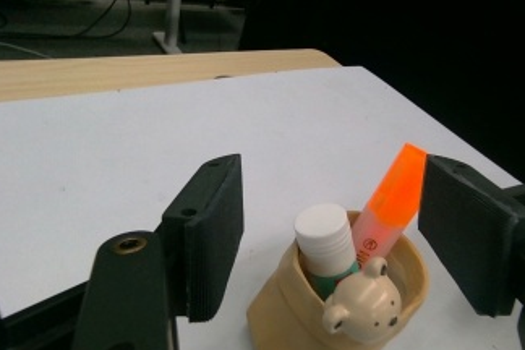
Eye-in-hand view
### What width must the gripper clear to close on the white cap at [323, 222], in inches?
Roughly 1.0 inches

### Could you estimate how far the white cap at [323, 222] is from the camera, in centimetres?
Roughly 16.2 centimetres

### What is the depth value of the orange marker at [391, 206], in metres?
Roughly 0.183 metres

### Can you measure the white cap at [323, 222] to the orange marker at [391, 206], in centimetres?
Roughly 4.2 centimetres

